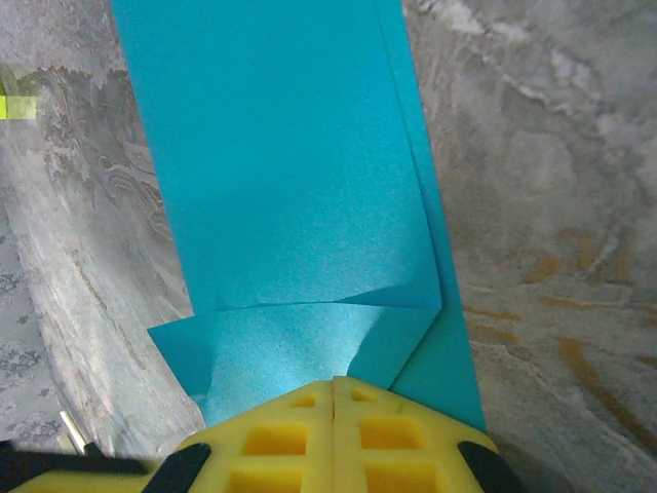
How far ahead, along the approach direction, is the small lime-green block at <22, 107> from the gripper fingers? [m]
0.227 metres
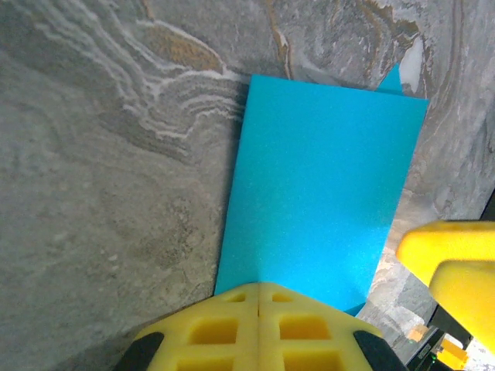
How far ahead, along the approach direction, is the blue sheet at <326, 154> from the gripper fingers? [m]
0.016 metres
